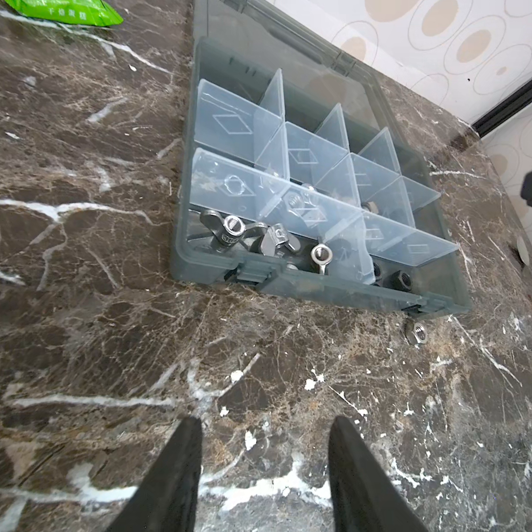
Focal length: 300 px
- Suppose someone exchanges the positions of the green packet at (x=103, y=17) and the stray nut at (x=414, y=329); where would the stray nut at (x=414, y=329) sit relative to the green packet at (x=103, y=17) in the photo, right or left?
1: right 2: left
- 2
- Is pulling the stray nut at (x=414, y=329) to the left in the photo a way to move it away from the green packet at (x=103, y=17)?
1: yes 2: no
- 2
